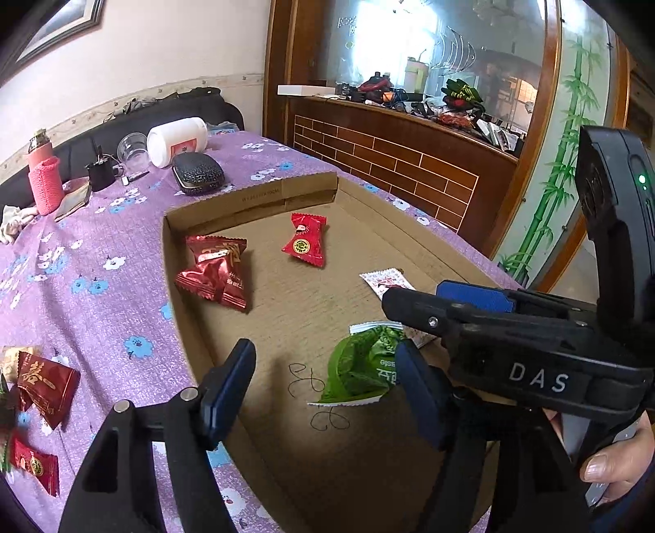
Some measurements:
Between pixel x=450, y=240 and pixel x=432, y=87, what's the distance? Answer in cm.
approximately 86.6 cm
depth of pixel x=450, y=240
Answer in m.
approximately 0.255 m
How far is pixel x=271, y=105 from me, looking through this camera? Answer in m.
approximately 1.317 m
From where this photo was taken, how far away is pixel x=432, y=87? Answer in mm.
approximately 706 mm
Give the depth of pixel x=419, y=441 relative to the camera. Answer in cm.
approximately 11.4 cm
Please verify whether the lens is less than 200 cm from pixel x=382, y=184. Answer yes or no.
yes
